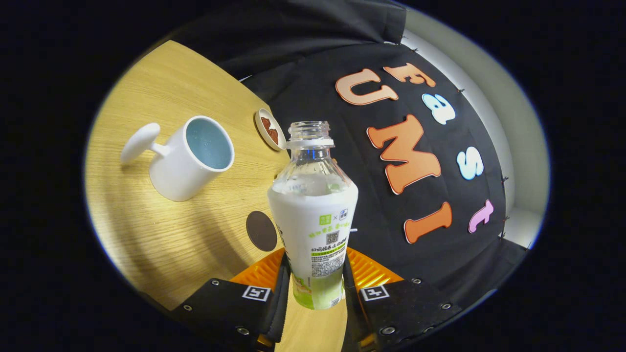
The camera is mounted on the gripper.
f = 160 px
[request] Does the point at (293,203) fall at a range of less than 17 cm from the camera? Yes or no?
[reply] Yes
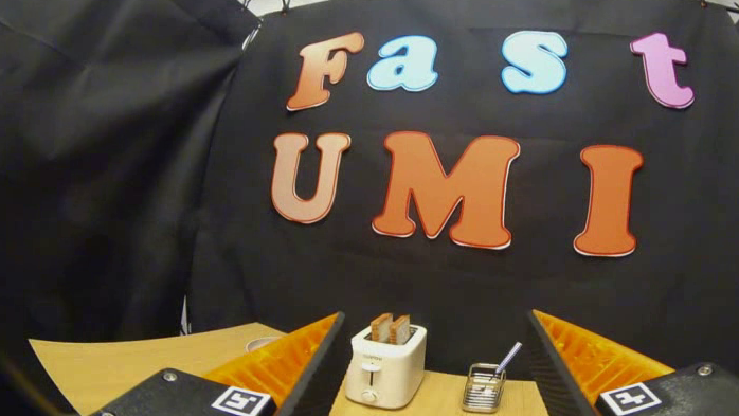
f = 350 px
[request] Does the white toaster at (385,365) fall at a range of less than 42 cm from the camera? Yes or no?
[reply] No
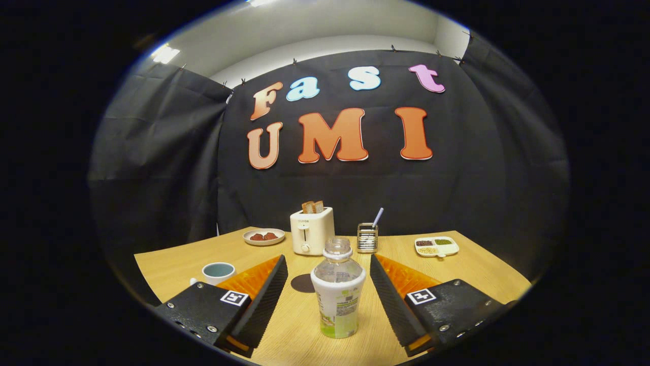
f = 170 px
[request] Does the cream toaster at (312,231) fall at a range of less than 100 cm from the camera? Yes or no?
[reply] Yes
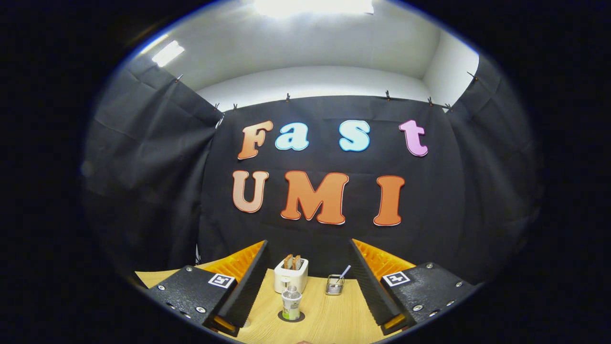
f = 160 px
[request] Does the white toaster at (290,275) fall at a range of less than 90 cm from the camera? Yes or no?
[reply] Yes
